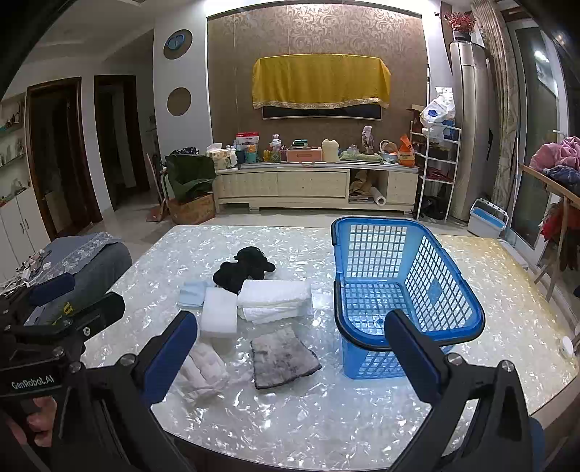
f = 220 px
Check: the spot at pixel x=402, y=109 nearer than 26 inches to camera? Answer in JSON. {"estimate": false}
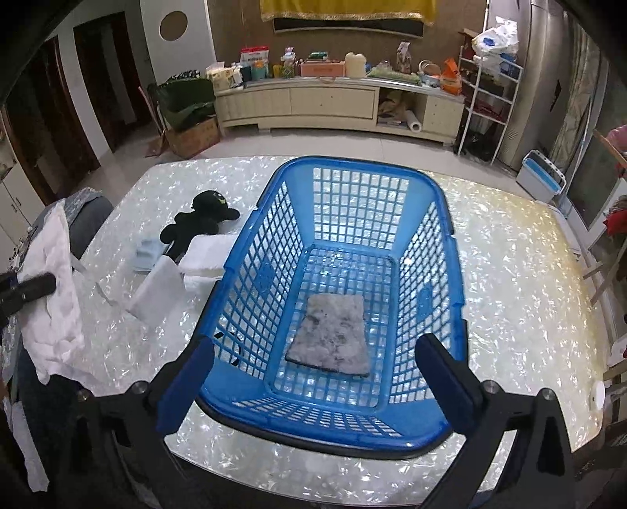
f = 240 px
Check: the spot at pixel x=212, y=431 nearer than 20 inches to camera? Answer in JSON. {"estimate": true}
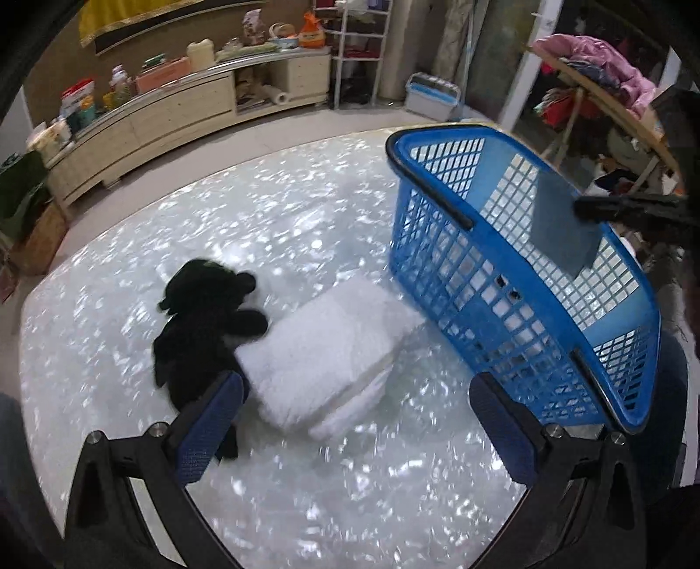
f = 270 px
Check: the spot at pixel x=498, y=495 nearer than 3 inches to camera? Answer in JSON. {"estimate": false}
